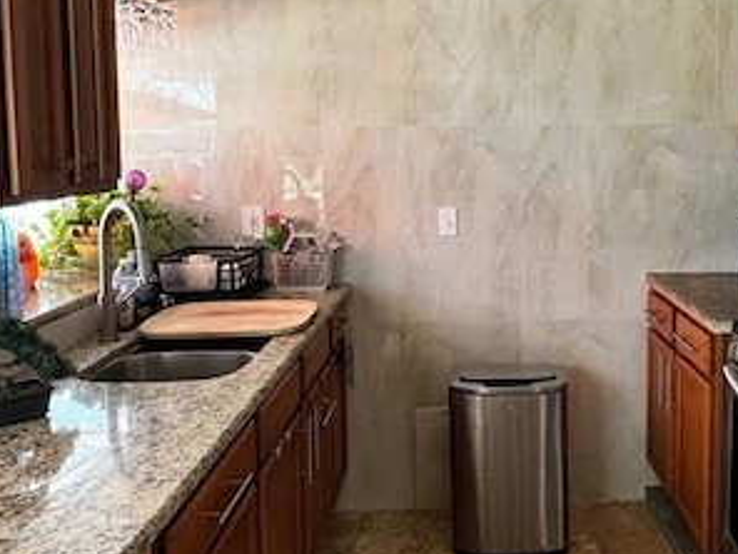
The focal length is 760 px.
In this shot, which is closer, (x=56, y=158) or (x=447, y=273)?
(x=56, y=158)

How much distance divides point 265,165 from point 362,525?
1.49 metres

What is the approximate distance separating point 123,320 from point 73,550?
148 cm

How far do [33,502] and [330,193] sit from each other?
6.29 feet

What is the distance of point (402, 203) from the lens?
310 cm

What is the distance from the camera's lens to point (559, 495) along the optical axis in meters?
2.85

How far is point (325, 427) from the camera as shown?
2787mm

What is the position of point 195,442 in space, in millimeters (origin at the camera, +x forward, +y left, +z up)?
(1590, 317, -308)

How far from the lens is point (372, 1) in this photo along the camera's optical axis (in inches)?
117

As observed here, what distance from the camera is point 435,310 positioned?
316cm

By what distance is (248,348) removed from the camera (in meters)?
2.45

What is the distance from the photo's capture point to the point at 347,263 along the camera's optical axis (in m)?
3.17

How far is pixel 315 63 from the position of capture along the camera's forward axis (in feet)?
9.99

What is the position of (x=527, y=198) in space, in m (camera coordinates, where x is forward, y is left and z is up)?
(3.04, -0.66, 0.33)

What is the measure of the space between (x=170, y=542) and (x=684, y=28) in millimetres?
2588

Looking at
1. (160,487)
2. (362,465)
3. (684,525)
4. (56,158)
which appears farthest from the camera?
(362,465)

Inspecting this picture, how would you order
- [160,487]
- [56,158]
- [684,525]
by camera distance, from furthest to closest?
[684,525], [56,158], [160,487]

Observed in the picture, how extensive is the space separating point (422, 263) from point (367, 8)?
1.05 m

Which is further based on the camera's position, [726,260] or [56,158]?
[726,260]

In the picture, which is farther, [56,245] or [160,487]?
[56,245]

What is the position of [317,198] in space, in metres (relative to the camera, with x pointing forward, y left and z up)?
(3.14, 0.19, 0.33)

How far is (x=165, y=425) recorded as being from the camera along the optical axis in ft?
5.57

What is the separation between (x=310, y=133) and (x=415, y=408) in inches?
47.4
